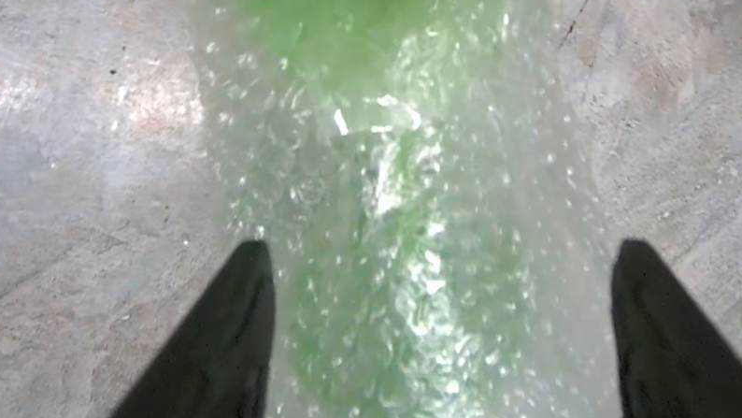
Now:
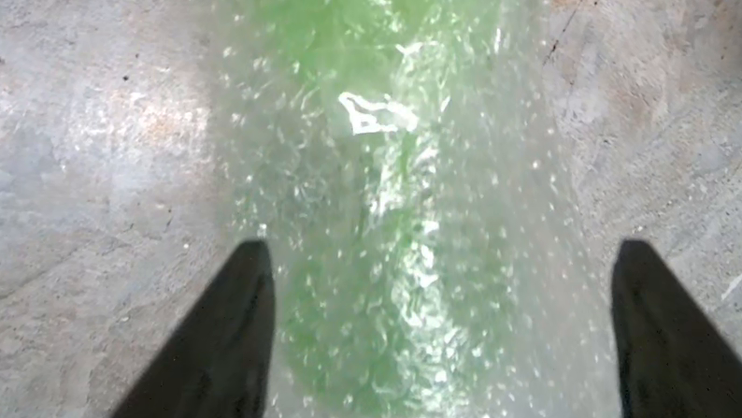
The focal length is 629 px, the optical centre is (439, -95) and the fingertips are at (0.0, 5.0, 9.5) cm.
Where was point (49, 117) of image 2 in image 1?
[35, 114]
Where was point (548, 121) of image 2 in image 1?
[564, 107]
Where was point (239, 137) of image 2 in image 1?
[229, 138]
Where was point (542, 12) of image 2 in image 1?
out of view
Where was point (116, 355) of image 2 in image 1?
[118, 354]
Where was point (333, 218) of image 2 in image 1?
[332, 221]
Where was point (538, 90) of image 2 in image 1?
[553, 75]
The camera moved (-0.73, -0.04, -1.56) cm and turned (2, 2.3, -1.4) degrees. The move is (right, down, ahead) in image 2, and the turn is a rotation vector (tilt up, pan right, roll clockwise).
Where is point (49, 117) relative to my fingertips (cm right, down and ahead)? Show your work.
In image 1: (35, 114)
Lens distortion: small
Corrected for the turn = (35, 114) rotated by (-2, -2.3, 1.4) degrees = (-12, 134)
Shift in x = -12 - 49 = -61 px
Pixels from centre = -12 - 439 = -451 px
Depth = (focal length · move right - pixels from centre · move ahead) / shift = (629 · (-0.73) - (-451) · (-1.56)) / (-61) = (-459.17 - 703.56) / (-61) = -1162.73 / (-61) = 19.1 cm
Right of the camera ≈ -11.9 cm
Down from the camera ≈ 6.0 cm
From the fingertips = (right, down, depth) - fingertips = (-11.9, 6.0, 19.1) - (0.0, 5.0, 9.5) = (-11.9, 1.0, 9.6) cm
Is that point where the fingertips would close? no
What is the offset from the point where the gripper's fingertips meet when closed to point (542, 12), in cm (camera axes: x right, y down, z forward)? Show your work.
In image 1: out of view, so can't triangulate
Depth by eye ≈ 25.2 cm
Right of the camera ≈ 4.1 cm
Down from the camera ≈ 4.0 cm
From the fingertips = (right, down, depth) - fingertips = (4.1, 4.0, 25.2) - (0.0, 5.0, 9.5) = (4.1, -1.0, 15.7) cm
Is that point where the fingertips would close? no
